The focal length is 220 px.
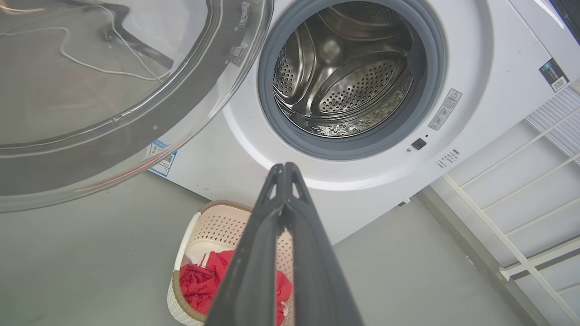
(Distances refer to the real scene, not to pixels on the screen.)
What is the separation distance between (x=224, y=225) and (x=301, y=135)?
0.29 meters

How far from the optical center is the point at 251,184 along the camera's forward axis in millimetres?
571

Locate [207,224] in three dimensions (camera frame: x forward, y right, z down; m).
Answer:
(0.526, -0.189, 0.160)

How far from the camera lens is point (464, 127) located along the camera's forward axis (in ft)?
1.40

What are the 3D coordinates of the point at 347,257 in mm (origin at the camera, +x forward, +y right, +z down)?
(831, 225, 378)

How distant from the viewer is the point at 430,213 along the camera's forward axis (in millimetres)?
1545

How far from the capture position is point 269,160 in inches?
21.31

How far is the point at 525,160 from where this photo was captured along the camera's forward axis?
133.3cm

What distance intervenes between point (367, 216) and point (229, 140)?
1.353ft

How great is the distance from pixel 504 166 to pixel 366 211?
4.900 feet

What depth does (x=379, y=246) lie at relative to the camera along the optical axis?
986 millimetres

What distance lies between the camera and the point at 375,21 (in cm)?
64.7

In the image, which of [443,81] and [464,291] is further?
[464,291]

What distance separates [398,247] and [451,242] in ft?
2.08

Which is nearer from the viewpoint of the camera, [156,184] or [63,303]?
[63,303]

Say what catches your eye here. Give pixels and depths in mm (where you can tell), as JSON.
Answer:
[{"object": "white slatted rack", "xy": [521, 217], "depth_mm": 1351}, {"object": "door", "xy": [136, 113]}]

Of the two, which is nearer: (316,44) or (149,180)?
(149,180)

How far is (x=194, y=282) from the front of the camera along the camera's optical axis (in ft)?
1.50
